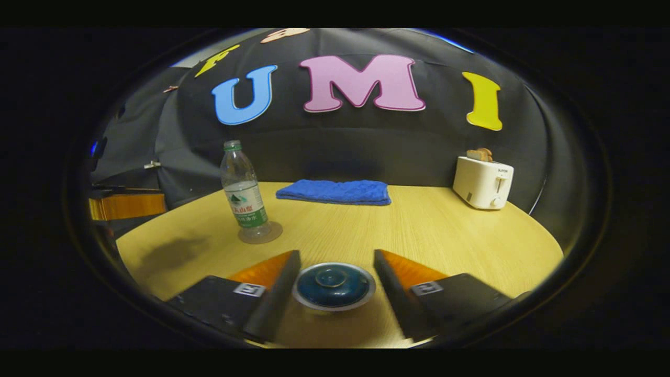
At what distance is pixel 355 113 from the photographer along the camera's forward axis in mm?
468

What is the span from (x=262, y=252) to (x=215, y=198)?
17.96 inches

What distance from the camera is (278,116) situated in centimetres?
51.5

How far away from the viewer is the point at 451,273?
0.602ft

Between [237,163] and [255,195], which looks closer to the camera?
[237,163]

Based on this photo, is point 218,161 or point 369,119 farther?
point 218,161

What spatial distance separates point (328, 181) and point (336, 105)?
295mm

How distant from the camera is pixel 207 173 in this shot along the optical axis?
26.18 inches

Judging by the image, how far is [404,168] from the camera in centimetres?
55.5

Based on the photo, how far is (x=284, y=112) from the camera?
0.503 meters

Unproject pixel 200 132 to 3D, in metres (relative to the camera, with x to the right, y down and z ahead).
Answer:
(-0.600, -0.378, 0.544)

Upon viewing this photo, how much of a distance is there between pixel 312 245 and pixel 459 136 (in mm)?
590

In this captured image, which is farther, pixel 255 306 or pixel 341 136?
pixel 341 136

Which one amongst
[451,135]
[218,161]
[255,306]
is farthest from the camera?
[218,161]

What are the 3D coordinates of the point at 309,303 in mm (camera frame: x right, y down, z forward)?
(-19, 94, 122)

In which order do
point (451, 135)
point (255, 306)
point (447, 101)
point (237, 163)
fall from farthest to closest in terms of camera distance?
point (451, 135) → point (447, 101) → point (237, 163) → point (255, 306)

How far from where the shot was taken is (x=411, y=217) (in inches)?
14.09

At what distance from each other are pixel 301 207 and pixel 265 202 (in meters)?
0.130

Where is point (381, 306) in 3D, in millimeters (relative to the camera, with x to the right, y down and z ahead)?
(55, 127, 154)

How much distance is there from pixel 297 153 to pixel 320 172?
0.119 meters

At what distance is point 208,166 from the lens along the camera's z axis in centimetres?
65.3

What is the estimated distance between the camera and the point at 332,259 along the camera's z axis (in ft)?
0.807

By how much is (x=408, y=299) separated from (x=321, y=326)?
11.7cm
